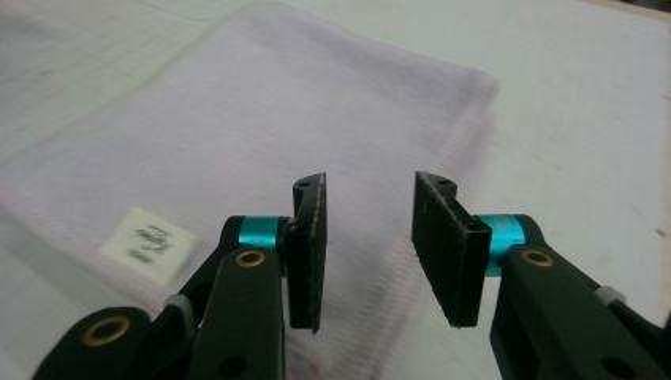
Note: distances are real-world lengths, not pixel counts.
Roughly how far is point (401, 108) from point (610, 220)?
0.423ft

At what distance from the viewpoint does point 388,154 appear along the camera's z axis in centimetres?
19.9

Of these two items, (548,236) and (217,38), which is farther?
(217,38)

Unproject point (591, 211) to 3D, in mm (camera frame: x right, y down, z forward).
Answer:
(132, 11, 176)

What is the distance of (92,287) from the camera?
0.487 feet

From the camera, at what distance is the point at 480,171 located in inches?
7.53

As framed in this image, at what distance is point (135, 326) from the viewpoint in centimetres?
5.3

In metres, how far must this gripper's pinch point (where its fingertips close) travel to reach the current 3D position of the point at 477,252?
0.047

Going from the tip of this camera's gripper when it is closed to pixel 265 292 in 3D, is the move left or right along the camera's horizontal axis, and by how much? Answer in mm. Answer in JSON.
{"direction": "left", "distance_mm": 21}

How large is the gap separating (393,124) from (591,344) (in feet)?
0.587

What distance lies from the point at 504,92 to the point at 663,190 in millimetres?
105

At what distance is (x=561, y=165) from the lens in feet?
0.642

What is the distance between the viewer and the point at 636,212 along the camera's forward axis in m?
0.176

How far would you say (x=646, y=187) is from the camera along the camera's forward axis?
0.613 ft

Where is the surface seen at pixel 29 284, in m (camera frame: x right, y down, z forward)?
(-0.133, 0.041, 0.149)

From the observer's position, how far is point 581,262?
15.9 cm

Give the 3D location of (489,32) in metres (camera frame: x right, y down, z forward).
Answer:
(0.130, -0.132, 0.287)

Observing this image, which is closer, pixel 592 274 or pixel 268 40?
pixel 592 274

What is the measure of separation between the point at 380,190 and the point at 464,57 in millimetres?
149

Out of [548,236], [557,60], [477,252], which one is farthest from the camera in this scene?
[557,60]

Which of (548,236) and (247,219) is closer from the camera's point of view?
(247,219)

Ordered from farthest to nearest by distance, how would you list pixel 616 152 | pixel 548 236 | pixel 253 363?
pixel 616 152 → pixel 548 236 → pixel 253 363

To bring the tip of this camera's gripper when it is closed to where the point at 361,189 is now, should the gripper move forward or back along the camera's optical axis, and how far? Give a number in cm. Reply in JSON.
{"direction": "forward", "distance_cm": 7.1}

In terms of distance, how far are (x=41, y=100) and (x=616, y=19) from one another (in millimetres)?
459

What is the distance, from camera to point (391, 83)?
0.241m

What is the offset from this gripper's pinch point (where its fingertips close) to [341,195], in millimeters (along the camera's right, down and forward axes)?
(-6, -3, 68)

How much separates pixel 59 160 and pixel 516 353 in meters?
0.235
